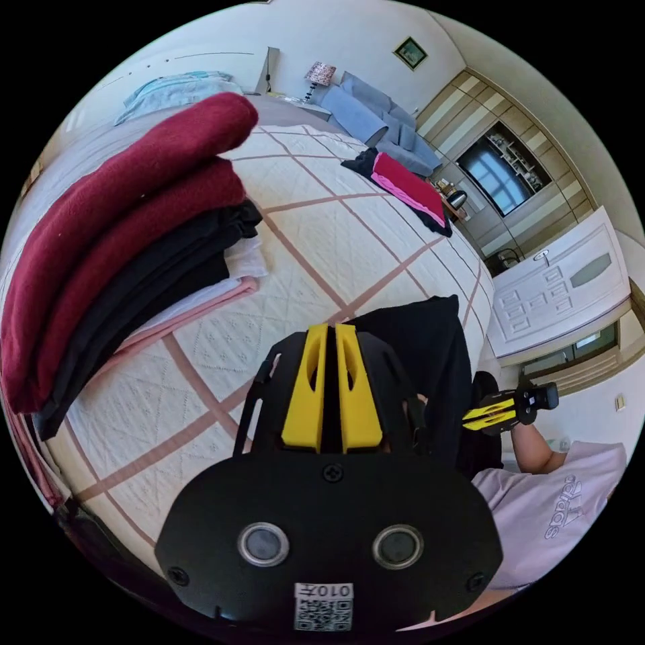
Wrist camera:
The spot at pixel <309, 443> lies at roughly 0.061 meters from the camera.
Measured point to point, the spot at pixel <309, 443> and the spot at pixel <195, 183> are 0.143 meters apart.
A straight line from the spot at pixel <354, 231> to the spot at pixel <461, 314> would be 0.338 meters long.
The spot at pixel <205, 440> and the spot at pixel <353, 267> differ in depth, and the closer of them is the spot at pixel <205, 440>.
From the lens, the spot at pixel <252, 170> is about 0.292 meters away.
The distance between the lens and the spot at pixel <461, 314> is 0.404 meters.
Measured from the camera, the farther of the spot at pixel <195, 183> and the spot at pixel <354, 231> is the spot at pixel <354, 231>.
Between the spot at pixel <252, 170> and the spot at pixel <205, 440>, the distance is 0.463 meters.
